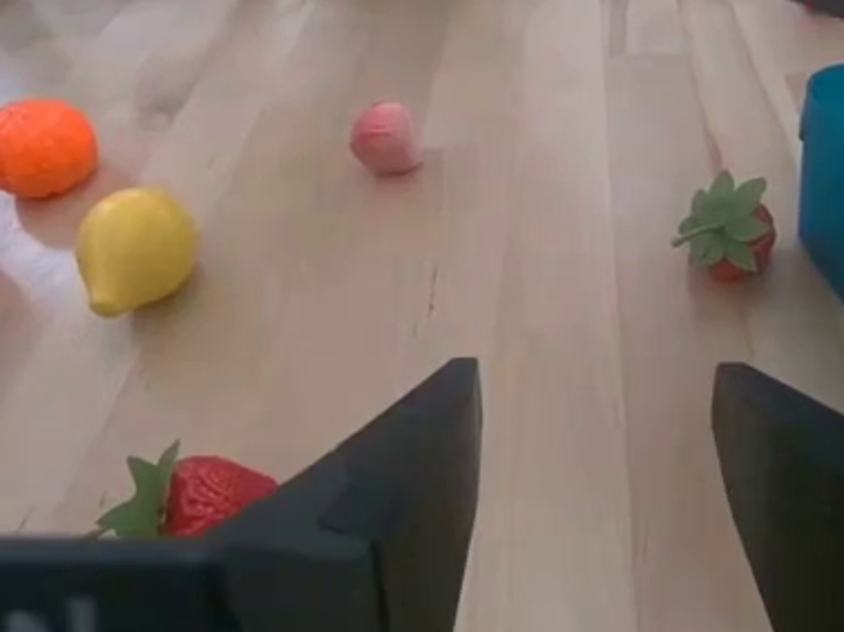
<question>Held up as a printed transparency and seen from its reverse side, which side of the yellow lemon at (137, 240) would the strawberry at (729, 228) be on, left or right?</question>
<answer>left</answer>
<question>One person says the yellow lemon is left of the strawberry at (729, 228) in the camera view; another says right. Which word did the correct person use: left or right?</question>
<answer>left</answer>
